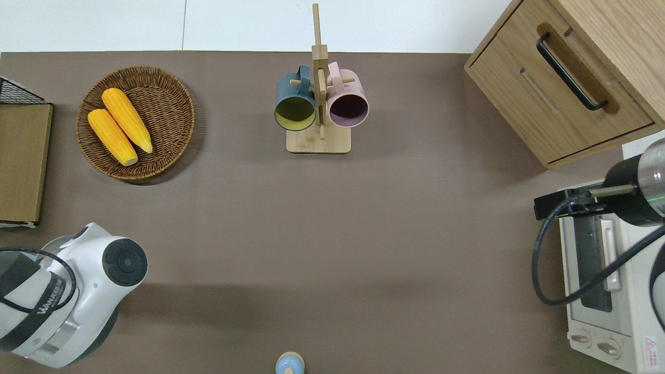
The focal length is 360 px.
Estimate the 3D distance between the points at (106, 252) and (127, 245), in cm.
3.1
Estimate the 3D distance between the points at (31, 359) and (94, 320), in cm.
7.6
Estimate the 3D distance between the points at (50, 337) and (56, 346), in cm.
1.5
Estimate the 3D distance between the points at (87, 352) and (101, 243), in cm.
14.2
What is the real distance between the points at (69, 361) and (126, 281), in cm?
11.4
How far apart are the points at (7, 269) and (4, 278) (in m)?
0.011
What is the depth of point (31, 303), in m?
0.427
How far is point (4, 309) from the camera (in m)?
0.408
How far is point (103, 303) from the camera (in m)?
0.480
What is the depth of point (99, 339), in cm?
49.0
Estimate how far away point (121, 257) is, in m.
0.499
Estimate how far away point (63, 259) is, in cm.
52.8
